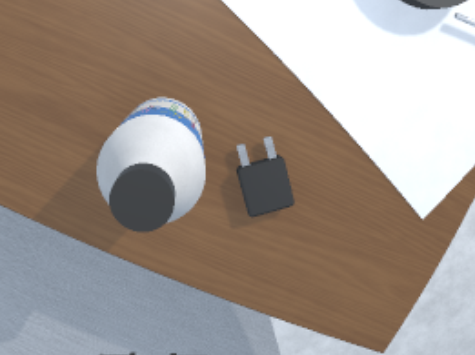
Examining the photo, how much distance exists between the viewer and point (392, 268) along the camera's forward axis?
434 millimetres

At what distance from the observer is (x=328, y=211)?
41.3cm

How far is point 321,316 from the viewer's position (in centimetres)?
44.0

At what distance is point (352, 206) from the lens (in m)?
0.414

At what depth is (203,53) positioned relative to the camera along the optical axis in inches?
14.58

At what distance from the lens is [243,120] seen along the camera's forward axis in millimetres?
387

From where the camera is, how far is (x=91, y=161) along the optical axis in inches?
15.10
